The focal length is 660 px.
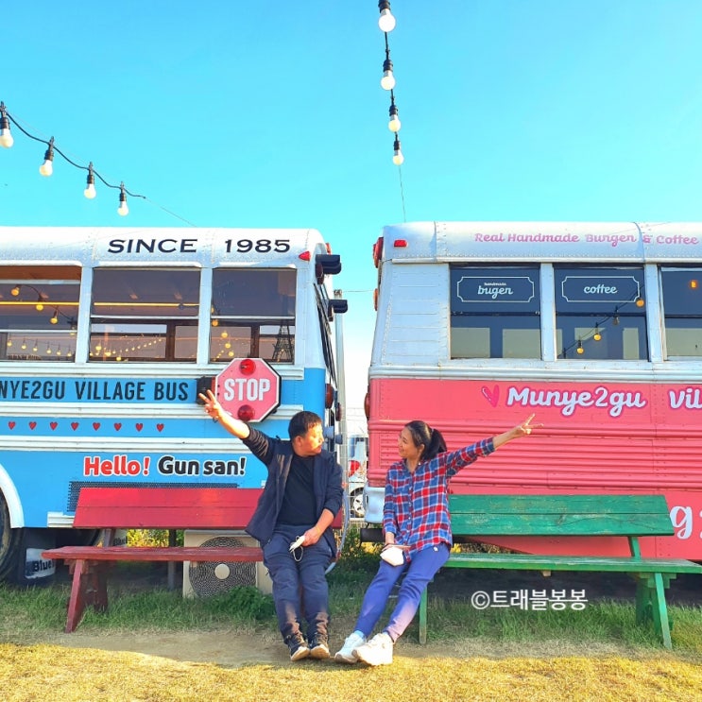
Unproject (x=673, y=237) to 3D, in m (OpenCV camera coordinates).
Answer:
(2.58, -0.91, 5.27)

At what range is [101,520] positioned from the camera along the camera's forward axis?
16.8ft

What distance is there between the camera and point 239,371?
5312 mm

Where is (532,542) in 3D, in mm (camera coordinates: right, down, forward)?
(1362, 1440, 4934)

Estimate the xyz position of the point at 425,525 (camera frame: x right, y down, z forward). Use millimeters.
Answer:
(466, 1091, 4102)

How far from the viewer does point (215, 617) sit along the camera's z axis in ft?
15.3

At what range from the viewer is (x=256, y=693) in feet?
10.7

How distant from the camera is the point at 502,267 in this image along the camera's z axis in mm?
5320

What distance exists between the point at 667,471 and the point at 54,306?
202 inches

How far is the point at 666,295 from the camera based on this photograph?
5215 mm

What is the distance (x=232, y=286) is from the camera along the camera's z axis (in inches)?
216

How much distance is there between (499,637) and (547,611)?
1.56 ft

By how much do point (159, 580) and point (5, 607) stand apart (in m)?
1.47

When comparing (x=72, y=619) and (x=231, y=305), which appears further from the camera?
(x=231, y=305)

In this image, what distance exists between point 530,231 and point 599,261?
1.94 ft

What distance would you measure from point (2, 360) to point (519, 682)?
462 centimetres

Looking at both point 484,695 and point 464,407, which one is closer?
point 484,695

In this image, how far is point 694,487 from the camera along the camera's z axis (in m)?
5.00

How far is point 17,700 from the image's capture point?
319 centimetres

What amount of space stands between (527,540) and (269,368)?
93.9 inches

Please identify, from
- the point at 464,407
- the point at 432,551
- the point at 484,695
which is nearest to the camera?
the point at 484,695

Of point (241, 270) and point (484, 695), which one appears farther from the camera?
point (241, 270)

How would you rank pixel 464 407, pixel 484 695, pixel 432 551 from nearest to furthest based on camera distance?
1. pixel 484 695
2. pixel 432 551
3. pixel 464 407
